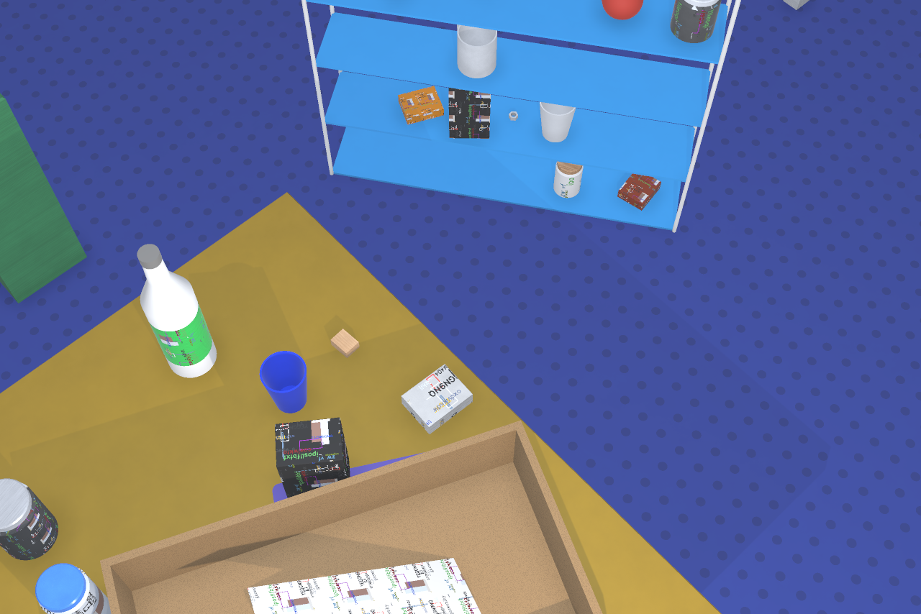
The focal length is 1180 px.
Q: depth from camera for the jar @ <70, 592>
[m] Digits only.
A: 1.52
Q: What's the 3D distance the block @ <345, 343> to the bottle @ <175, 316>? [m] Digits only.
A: 0.29
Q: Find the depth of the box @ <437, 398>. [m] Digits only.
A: 1.79
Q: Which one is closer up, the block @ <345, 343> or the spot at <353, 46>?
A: block @ <345, 343>
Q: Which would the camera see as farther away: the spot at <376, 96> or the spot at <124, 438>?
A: spot at <376, 96>
